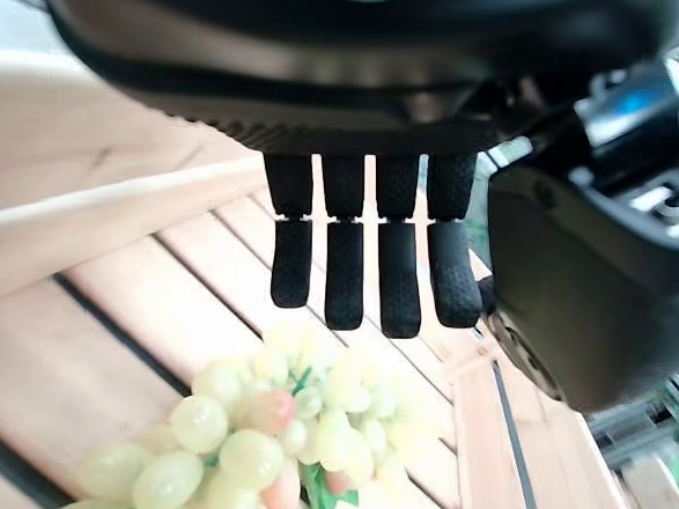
Query: Between the surface at x=358, y=280 and the surface at x=141, y=201, which is further from where the shot was taken? Use a full sentence.
Result: Given the surface at x=141, y=201 and the surface at x=358, y=280, the farther one from the lens is the surface at x=141, y=201.
Query: Please estimate how far the surface at x=519, y=97 lies from the surface at x=574, y=250. A rough figure will do. Use a full sentence.
Result: Measured in 3D, the distance from the surface at x=519, y=97 to the surface at x=574, y=250 is 32 mm.
Query: Determine whether the surface at x=316, y=146 or the surface at x=519, y=97 is closer to the camera. Use a full sentence.
Result: Comparing the surface at x=316, y=146 with the surface at x=519, y=97, the nearer to the camera is the surface at x=519, y=97.
Query: Who's farther from the camera here, the surface at x=574, y=250 or the surface at x=349, y=168? Use a full sentence.
Result: Of the two, the surface at x=574, y=250 and the surface at x=349, y=168, the farther is the surface at x=349, y=168.
Query: I'd like the distance from the camera to the surface at x=599, y=178. A rough figure will do. Use a full sentence.
Result: By my estimate, the surface at x=599, y=178 is 58 mm from the camera.
Query: In three-dimensional space, how far apart are the surface at x=599, y=178 and the surface at x=349, y=168? A rough figure will do. Use a full sentence.
Result: A straight line from the surface at x=599, y=178 to the surface at x=349, y=168 would be 76 mm long.
